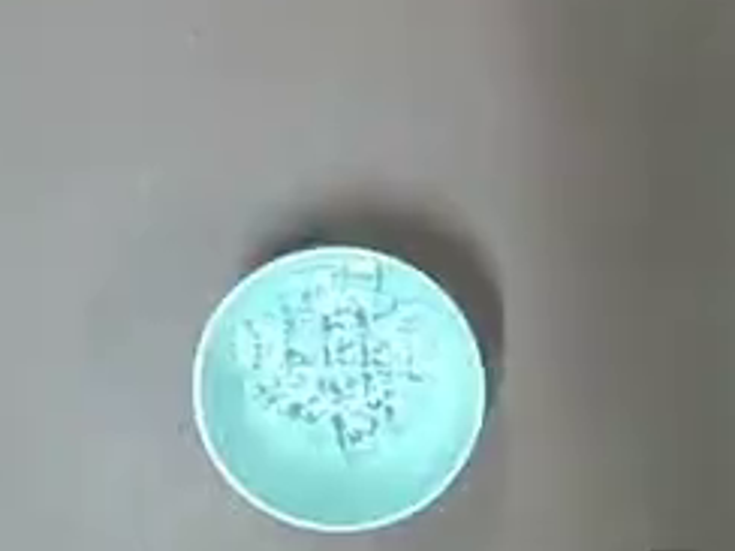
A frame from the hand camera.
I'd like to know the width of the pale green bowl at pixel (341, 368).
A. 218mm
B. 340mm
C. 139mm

C

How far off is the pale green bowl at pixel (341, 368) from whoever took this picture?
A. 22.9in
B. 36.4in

A

